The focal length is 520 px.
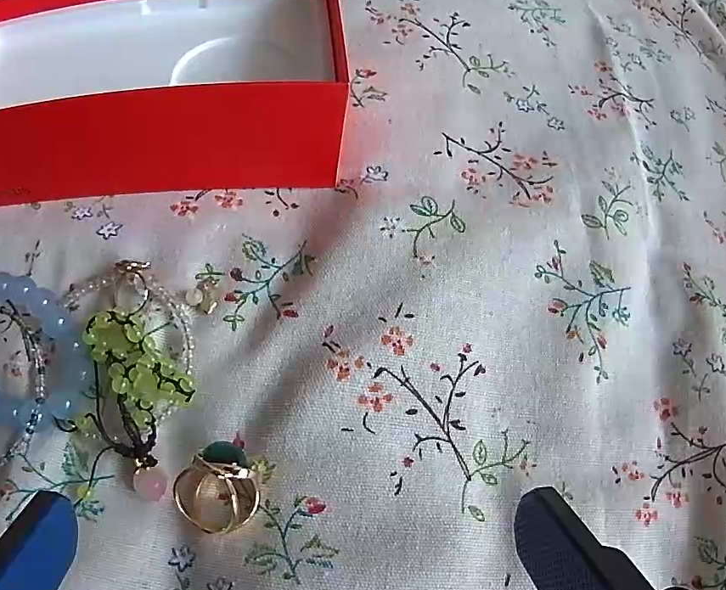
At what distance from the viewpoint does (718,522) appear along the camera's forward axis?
15.5 centimetres

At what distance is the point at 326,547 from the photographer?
14.6cm

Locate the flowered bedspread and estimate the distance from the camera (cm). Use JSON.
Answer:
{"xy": [551, 273], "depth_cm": 20.0}

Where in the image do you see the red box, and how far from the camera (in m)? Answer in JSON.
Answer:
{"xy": [143, 146], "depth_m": 0.174}

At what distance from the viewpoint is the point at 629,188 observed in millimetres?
228

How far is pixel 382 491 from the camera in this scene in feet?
0.512

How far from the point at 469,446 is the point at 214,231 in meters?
0.122

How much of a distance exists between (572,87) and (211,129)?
0.646 ft

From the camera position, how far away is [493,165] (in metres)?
0.225

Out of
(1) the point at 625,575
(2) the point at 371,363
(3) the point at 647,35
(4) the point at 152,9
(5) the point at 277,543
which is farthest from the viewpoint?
(3) the point at 647,35

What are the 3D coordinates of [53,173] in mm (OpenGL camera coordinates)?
(-120, 51, -178)

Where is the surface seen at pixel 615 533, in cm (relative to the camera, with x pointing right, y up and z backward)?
(9.2, -8.0, -15.6)

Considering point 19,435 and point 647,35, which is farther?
point 647,35

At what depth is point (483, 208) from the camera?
0.208 metres

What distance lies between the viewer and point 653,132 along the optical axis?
0.828 feet

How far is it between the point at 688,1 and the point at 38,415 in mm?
478

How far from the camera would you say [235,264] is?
18.8cm

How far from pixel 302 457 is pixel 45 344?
0.102 metres

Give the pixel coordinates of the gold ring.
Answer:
[216,494]

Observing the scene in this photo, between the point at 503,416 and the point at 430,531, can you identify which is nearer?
the point at 430,531
